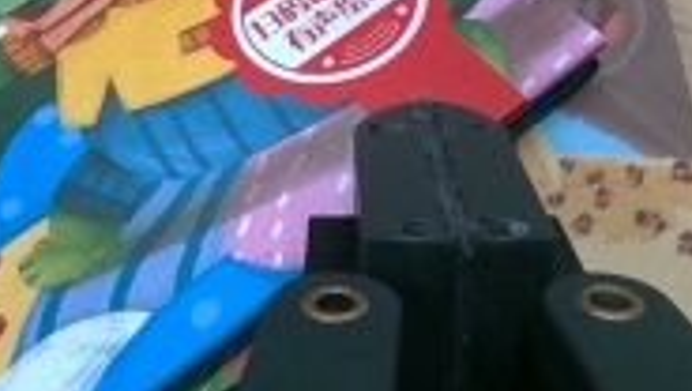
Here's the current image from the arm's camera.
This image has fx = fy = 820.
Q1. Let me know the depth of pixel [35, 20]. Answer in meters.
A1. approximately 0.132 m

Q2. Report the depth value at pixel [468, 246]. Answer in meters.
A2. approximately 0.072 m

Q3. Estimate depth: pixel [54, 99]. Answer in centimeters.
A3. approximately 12.0 cm

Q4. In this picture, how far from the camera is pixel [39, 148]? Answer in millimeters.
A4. approximately 115 mm

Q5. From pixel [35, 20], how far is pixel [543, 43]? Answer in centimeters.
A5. approximately 8.1 cm

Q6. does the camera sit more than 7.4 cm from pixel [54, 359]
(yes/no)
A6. yes

